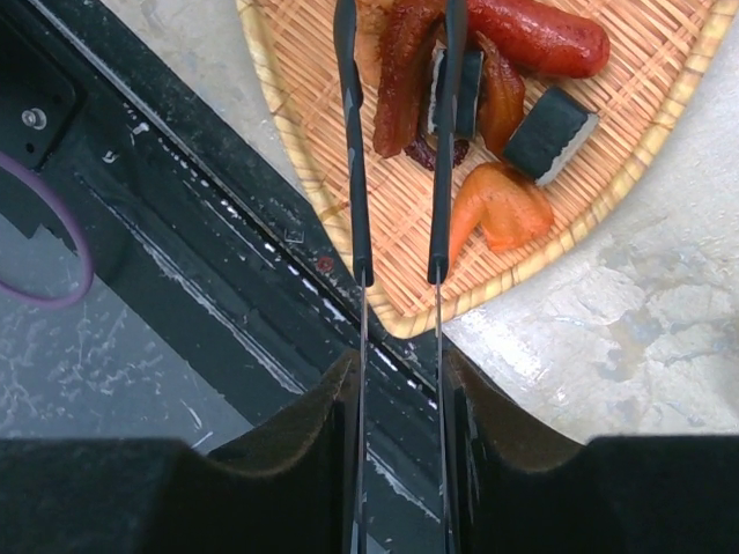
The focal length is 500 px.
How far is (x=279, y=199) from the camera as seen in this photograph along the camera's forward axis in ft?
1.053

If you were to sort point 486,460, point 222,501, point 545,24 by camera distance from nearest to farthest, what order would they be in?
point 222,501 → point 486,460 → point 545,24

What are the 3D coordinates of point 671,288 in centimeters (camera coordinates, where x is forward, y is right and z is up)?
(26.8, 16.9, -0.6)

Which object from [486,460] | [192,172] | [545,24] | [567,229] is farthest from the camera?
[192,172]

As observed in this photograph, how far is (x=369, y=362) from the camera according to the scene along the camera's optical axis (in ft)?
1.088

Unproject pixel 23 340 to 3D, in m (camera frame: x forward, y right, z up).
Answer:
(0.400, -0.263, -0.049)

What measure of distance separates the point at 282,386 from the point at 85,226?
0.173 meters

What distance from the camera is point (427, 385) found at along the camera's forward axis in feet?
1.074

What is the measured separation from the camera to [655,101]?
0.739 ft

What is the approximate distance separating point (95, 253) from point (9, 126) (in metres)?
0.095

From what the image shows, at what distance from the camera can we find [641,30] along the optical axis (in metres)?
0.221

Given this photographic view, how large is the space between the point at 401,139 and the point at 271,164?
0.103m

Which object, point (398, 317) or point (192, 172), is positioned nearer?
point (398, 317)

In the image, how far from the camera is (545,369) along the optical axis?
30.1cm

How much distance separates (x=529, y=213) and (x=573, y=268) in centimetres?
5.7

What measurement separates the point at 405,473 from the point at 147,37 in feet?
1.065

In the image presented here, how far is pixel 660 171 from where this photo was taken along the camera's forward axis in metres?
0.254

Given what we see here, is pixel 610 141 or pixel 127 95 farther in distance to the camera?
pixel 127 95

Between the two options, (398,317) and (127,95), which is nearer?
(398,317)

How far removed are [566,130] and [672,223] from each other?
0.096 m

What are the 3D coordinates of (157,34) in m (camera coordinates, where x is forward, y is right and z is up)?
(0.312, -0.127, 0.146)

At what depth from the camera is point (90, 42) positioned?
1.072 ft

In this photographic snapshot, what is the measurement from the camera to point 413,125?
24.7cm
